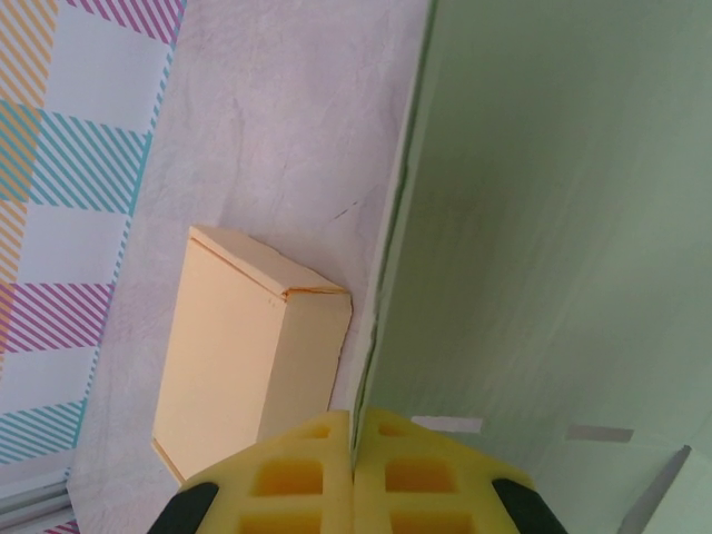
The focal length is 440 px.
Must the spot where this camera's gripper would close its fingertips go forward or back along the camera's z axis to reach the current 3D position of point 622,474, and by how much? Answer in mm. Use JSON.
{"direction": "forward", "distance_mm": 38}

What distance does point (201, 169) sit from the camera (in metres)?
0.337

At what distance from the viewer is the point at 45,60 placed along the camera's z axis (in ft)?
1.155

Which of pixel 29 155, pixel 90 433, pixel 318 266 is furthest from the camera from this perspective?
pixel 90 433

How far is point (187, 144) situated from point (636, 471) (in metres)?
0.352

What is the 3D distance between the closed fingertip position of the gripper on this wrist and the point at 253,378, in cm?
13.4

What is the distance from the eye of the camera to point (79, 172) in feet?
1.347

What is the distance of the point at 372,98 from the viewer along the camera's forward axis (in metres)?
0.222

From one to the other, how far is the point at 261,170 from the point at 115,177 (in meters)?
0.232

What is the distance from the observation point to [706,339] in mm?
119

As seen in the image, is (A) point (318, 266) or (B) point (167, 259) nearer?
(A) point (318, 266)

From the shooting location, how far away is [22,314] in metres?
0.445

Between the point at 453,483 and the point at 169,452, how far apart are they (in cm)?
26.2

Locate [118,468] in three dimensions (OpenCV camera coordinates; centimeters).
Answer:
(-23.5, 20.3, 43.9)

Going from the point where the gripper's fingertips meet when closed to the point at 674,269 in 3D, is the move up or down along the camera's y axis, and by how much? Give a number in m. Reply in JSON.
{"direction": "up", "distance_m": 0.035}

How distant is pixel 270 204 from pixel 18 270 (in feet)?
1.020

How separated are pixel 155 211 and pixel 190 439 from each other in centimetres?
21.8

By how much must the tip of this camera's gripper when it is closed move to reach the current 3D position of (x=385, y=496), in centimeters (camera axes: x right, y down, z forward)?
(0.4, -0.4, -3.3)

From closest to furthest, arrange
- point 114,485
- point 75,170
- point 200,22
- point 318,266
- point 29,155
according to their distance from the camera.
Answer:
point 318,266 < point 200,22 < point 29,155 < point 75,170 < point 114,485

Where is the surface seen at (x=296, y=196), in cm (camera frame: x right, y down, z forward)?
(-3.2, -4.3, 26.1)

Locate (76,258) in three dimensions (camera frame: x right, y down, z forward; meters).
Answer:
(-0.284, -0.010, 0.450)

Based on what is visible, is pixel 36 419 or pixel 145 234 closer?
pixel 145 234

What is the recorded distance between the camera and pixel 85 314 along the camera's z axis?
1.601 ft

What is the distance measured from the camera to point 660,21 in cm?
13.3

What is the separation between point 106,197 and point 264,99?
0.810 ft

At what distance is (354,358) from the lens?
0.741 ft

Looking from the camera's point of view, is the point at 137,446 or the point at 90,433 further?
the point at 90,433
